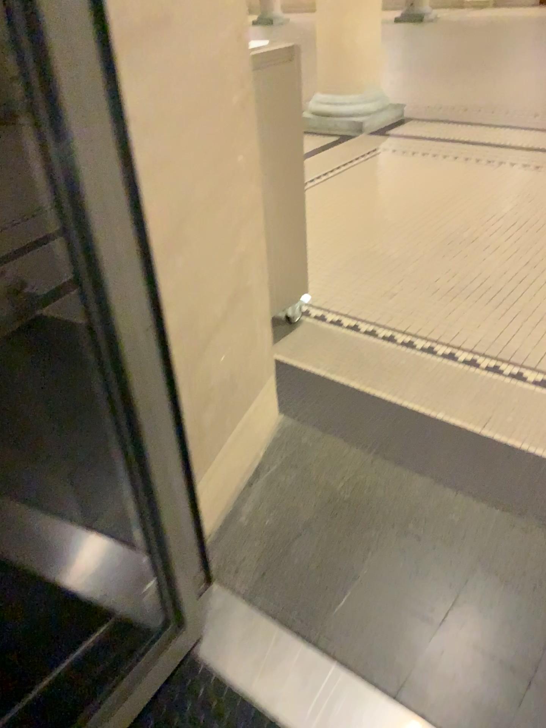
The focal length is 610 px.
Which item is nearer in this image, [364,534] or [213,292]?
[213,292]

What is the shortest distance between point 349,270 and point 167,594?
1.98 meters

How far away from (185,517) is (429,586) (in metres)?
0.60

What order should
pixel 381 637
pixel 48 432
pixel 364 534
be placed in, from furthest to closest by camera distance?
pixel 364 534 → pixel 381 637 → pixel 48 432

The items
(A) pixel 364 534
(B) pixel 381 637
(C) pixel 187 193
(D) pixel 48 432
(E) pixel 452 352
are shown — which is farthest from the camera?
(E) pixel 452 352

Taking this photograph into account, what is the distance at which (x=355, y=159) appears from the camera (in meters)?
4.41

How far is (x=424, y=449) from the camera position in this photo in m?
1.80

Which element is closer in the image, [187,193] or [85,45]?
[85,45]

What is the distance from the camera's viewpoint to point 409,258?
293 cm

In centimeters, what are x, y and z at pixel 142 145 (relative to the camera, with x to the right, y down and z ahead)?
(-21, -35, 100)

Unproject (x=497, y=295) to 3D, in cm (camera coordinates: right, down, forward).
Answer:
(94, -25, 252)

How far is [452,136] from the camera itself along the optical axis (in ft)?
16.3

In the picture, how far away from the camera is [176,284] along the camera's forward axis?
1.23 metres

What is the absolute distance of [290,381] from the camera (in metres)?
2.10

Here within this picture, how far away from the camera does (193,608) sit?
50.8 inches

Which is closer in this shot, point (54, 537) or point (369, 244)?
point (54, 537)

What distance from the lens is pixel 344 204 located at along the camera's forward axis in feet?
11.9

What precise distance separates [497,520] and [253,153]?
111 cm

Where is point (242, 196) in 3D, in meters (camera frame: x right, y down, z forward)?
(-0.07, -0.38, 1.45)

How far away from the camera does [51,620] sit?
45.6 inches

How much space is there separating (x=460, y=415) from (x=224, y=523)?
2.72ft

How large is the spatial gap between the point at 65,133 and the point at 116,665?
3.60ft

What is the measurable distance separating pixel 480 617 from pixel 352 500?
17.1 inches
